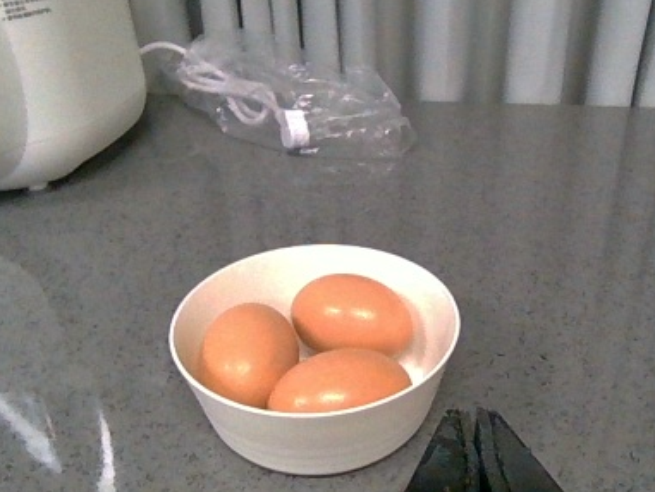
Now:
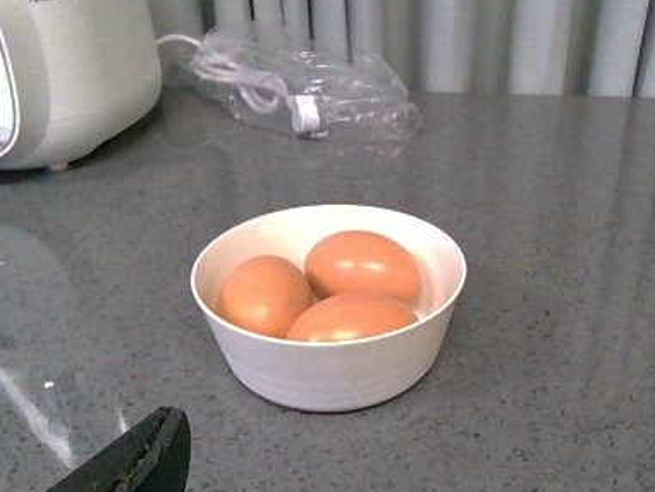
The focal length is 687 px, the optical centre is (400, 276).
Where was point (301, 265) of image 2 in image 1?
[287, 312]
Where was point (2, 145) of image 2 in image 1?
out of view
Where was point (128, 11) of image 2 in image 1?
[109, 24]
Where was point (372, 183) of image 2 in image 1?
[363, 205]
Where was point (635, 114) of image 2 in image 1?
[633, 126]
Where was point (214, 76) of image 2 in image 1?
[201, 86]
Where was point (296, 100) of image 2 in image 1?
[285, 115]
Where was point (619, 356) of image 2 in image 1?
[619, 408]
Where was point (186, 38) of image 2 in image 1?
[172, 46]
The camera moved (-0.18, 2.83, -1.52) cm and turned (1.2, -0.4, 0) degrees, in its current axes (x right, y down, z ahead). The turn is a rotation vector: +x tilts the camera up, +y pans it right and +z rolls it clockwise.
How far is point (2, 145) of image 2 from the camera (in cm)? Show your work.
Same point in image 1: out of view, so can't triangulate
Depth ≈ 45.6 cm
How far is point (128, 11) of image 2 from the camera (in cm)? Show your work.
Same point in image 1: (109, 24)
Lens distortion: small
Corrected for the turn = (109, 24) rotated by (-1.2, 0.4, 0) degrees = (117, 41)
Shift in y = 41 - 11 = 30 px
Pixels from centre = 41 - 276 = -235 px
Depth = (focal length · move down - pixels from centre · move ahead) / shift = (687 · 2.83 - (-235) · (-1.52)) / 30 = (1944.21 - 357.2) / 30 = 1587.01 / 30 = 52.9 cm
